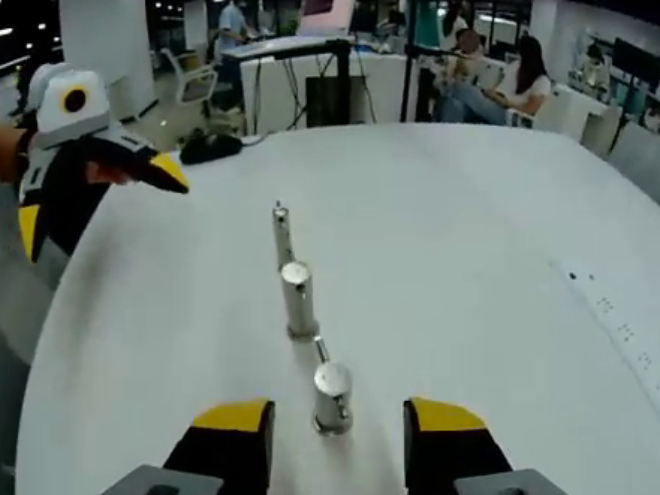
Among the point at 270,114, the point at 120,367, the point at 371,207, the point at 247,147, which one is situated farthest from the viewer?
the point at 270,114

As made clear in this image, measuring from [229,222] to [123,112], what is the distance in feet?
13.299

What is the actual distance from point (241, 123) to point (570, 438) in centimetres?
315.9

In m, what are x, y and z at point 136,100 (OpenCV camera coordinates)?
(-2.517, -1.970, 3.295)

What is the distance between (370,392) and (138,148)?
0.284 meters

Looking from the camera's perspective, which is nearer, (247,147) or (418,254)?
(418,254)

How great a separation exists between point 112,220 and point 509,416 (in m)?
0.500

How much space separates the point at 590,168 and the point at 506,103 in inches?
56.61

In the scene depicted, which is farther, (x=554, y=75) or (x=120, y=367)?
(x=554, y=75)

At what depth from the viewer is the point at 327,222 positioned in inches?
14.00

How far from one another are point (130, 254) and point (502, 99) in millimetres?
2195

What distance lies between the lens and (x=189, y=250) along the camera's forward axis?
317 millimetres

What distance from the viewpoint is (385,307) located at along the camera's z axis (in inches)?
10.28

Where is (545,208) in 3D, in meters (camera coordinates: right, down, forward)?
(0.325, -0.063, 0.398)

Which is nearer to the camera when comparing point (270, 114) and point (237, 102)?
point (270, 114)

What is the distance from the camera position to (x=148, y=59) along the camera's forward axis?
3.364m

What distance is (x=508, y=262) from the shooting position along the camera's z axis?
1.001 feet

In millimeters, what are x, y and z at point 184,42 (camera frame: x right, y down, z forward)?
(-2222, -3222, 3804)

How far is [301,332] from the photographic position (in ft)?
0.767

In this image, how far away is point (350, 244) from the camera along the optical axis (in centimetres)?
32.5

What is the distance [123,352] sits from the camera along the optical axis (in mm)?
216

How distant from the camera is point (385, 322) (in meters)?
0.248

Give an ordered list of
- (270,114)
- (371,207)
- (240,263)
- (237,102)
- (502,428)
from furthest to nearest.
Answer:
1. (237,102)
2. (270,114)
3. (371,207)
4. (240,263)
5. (502,428)
